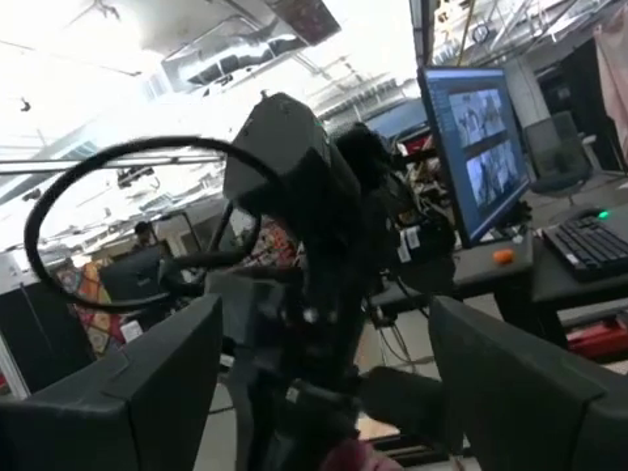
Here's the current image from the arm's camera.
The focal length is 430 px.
(1) What is the depth value of point (3, 356)?
a. 2.5 m b. 1.5 m c. 7.0 m d. 4.2 m
Solution: d
(2) Is point (479, 140) nearer to the camera than point (157, 452), or the other way round?
a. point (157, 452) b. point (479, 140)
Solution: a
(3) Camera-to-point (72, 347) range?
a. 8.7 m b. 4.6 m
Solution: b
(4) Which of point (493, 241) and point (590, 102) is at the greater distance from the camera?
a. point (590, 102) b. point (493, 241)
Solution: a
